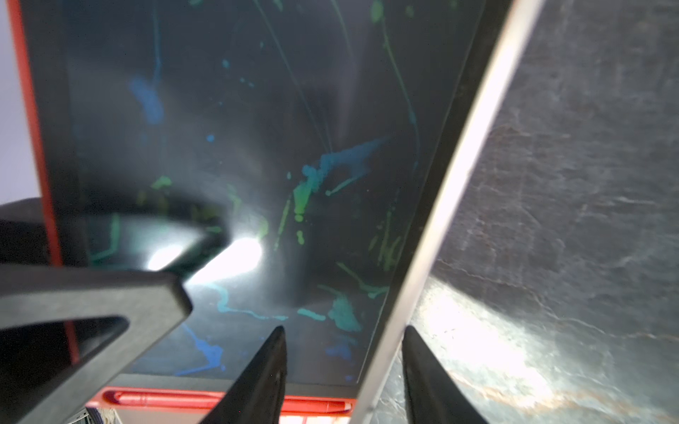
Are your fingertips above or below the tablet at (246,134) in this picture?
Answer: below
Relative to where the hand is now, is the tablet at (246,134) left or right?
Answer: left
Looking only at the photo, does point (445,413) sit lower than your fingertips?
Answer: yes
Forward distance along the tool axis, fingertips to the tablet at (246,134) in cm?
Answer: 1.8 cm
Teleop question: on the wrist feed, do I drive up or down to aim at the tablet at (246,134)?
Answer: up
